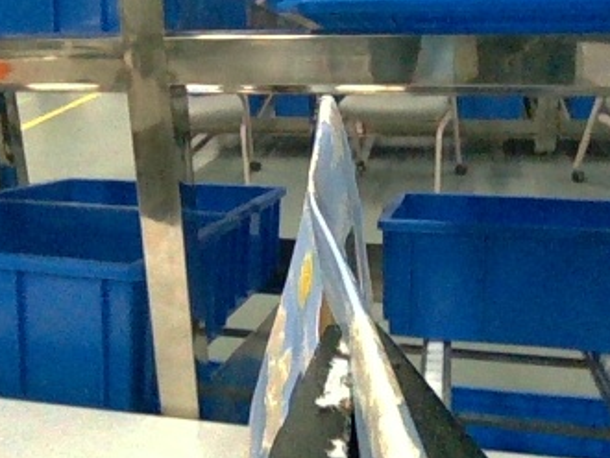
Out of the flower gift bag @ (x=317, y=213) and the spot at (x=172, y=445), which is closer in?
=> the flower gift bag @ (x=317, y=213)
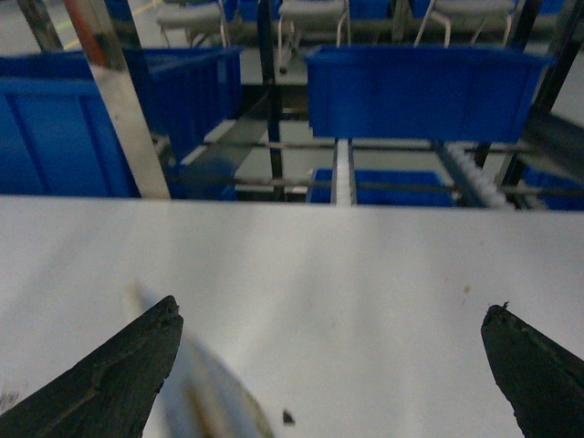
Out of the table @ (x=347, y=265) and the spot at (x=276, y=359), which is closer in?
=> the spot at (x=276, y=359)
